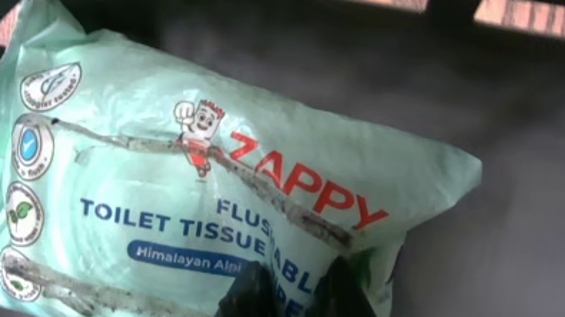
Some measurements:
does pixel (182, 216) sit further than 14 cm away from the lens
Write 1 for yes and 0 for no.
0
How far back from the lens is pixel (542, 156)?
about 11.1 cm
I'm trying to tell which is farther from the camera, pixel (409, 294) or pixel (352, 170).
pixel (409, 294)
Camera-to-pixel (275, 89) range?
about 12.6 cm
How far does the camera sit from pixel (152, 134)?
about 10.2 cm
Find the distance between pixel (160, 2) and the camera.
about 12.3 cm
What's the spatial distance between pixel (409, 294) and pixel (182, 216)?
about 6.2 cm
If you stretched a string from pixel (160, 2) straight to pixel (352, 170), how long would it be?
about 7.0 cm
